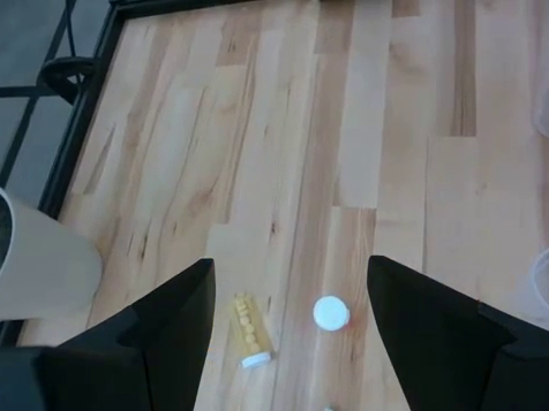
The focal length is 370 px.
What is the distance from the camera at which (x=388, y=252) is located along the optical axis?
1.176 ft

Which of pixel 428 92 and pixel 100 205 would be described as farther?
pixel 100 205

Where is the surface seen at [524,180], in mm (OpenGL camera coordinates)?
(226, 23, -348)

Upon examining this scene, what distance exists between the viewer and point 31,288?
335 mm

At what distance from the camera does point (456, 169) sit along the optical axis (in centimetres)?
36.8

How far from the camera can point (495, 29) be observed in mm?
406

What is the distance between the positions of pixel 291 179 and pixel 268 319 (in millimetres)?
151

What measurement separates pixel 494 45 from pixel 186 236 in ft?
1.27

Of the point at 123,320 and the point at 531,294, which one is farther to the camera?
the point at 531,294

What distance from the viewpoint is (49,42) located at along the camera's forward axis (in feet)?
6.90

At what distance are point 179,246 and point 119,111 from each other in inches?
9.33

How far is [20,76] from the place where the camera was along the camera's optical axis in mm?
2064

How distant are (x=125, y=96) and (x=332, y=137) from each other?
0.31 m

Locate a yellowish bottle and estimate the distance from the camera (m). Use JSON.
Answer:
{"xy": [250, 329], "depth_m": 0.365}

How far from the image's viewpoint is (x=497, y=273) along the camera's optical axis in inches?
12.92

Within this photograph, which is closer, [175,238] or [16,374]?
[16,374]

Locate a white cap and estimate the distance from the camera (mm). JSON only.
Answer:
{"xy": [331, 313], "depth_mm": 293}

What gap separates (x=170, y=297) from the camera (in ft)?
0.25

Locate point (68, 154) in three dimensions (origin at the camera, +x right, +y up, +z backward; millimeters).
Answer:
(-286, 71, -504)
